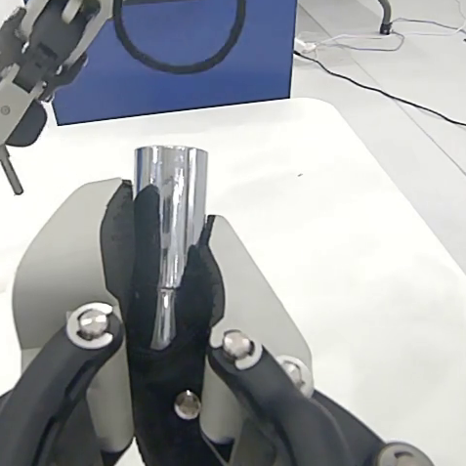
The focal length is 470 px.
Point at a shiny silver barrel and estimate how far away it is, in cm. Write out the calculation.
Location: (174, 169)
Opposite edges: (170, 147), (170, 342)
Span in the image = 342 − 147 = 195 px
Real span ≈ 5.0 cm
Depth = focal length × real span ÷ span in the image = 470 × 5.0 ÷ 195 = 12.1 cm
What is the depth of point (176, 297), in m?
0.112
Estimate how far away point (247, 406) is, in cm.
8.1
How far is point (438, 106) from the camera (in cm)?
187.0
